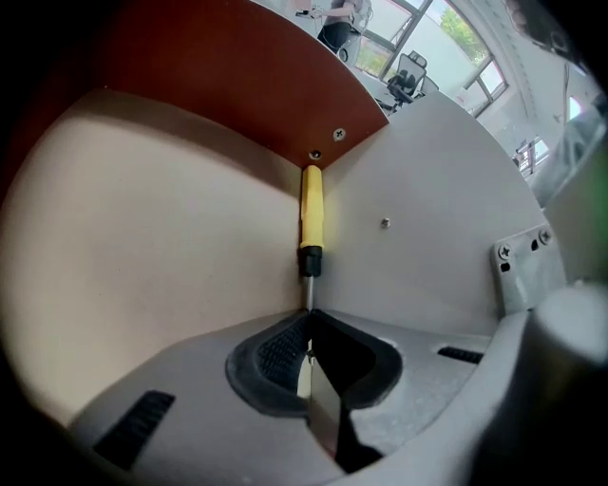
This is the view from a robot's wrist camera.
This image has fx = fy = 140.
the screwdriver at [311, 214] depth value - 5.3 in
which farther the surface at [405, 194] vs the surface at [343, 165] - The surface at [343, 165]
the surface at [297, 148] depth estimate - 5.0 in
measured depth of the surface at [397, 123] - 3.5 in
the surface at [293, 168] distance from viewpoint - 5.8 in
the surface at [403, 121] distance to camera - 3.4 in
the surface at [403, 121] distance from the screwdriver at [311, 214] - 4.6 in
